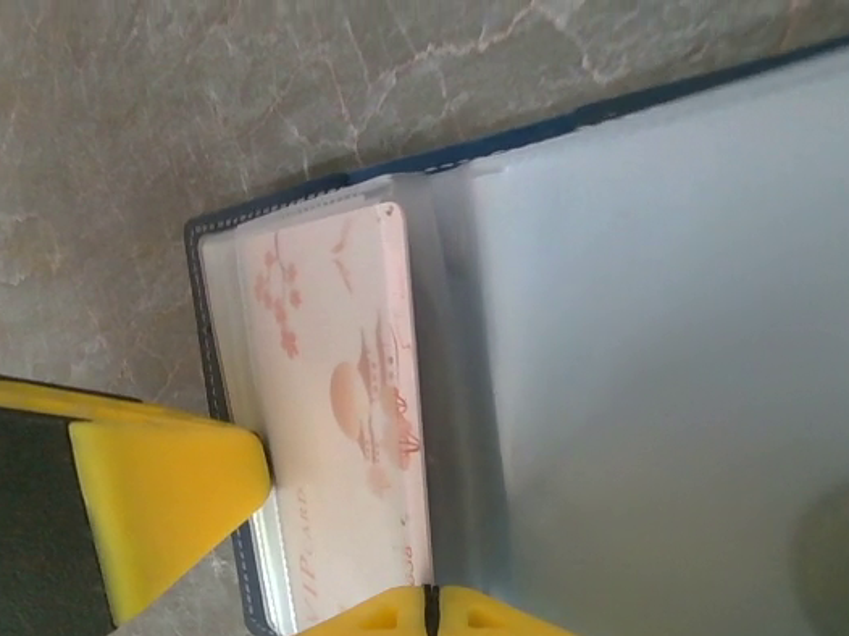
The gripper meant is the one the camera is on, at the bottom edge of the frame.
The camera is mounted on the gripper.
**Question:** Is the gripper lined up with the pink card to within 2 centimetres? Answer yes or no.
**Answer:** no

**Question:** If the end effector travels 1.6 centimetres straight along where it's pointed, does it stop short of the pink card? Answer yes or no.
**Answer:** yes

